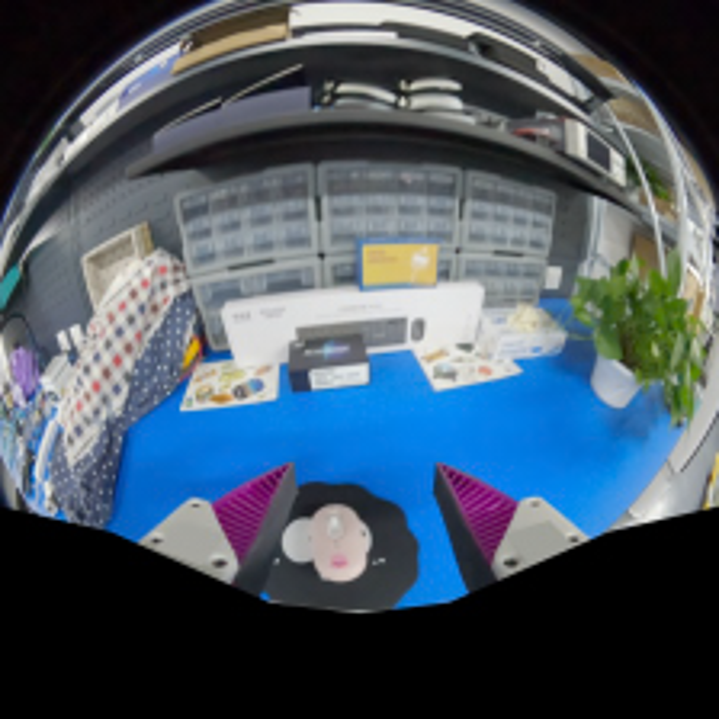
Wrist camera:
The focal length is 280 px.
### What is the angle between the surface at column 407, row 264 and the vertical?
1 degree

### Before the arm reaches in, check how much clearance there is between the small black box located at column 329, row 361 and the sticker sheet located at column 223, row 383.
0.035 m

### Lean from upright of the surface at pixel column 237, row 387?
88 degrees

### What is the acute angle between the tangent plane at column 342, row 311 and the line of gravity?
4 degrees

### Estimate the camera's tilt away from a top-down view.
53 degrees

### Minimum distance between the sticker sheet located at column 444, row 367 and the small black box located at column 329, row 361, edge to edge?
0.114 m

